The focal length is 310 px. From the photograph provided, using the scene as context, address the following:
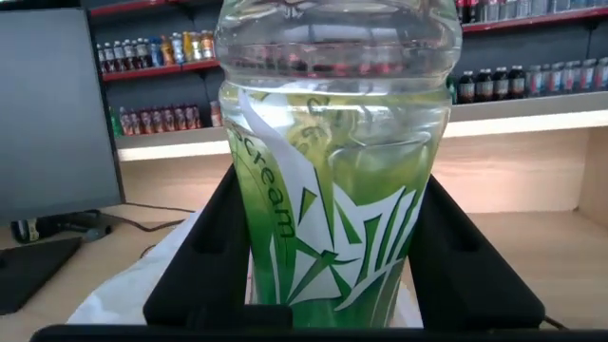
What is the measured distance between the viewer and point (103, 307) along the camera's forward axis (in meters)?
0.19

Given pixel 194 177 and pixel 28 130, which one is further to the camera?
pixel 194 177

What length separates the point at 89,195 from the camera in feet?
1.52

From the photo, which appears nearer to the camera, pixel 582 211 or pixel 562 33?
pixel 582 211

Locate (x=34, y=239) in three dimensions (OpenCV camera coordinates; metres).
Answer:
(-0.524, 0.136, 0.603)

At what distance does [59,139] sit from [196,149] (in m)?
0.20

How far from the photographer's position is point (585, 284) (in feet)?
1.15

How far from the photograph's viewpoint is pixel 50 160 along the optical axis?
0.46m

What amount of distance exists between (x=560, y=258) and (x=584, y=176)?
0.17 metres

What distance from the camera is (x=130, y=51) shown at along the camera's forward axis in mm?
1668

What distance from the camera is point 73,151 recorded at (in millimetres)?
455

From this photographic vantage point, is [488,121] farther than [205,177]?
No

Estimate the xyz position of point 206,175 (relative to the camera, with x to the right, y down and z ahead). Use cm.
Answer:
(-18.2, 0.9, 58.7)

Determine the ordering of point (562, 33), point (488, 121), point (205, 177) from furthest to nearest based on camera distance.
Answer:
point (562, 33)
point (205, 177)
point (488, 121)

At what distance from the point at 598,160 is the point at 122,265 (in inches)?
29.78

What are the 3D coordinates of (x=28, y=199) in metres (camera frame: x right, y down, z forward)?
(-0.407, 0.042, 0.458)

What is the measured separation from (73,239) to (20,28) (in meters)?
0.37

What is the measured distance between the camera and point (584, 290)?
344mm

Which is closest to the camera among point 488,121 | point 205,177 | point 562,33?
point 488,121

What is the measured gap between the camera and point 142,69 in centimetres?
169.2

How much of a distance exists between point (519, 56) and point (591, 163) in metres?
1.60

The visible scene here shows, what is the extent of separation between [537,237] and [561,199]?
111mm

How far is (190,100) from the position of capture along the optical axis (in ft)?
6.46
